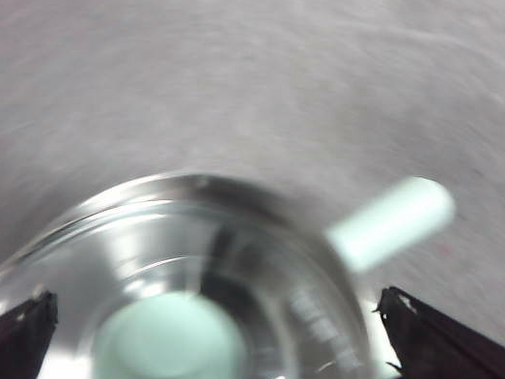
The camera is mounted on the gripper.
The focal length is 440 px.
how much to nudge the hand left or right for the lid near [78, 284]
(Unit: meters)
0.065 m to the left
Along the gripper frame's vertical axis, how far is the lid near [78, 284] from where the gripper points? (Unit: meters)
0.037 m down
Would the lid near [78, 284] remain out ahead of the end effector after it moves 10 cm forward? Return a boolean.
False
